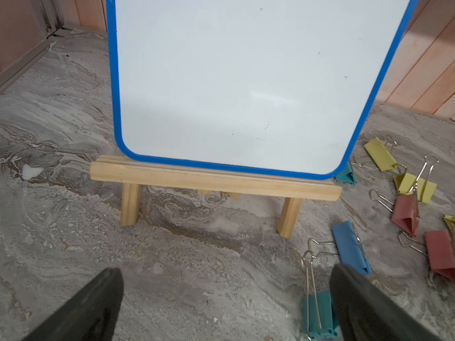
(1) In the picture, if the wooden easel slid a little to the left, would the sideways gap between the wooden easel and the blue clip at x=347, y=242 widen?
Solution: Yes
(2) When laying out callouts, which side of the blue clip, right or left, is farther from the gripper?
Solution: Right
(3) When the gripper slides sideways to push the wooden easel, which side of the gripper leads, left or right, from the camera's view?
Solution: Left
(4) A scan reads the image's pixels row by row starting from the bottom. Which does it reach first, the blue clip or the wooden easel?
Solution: The blue clip
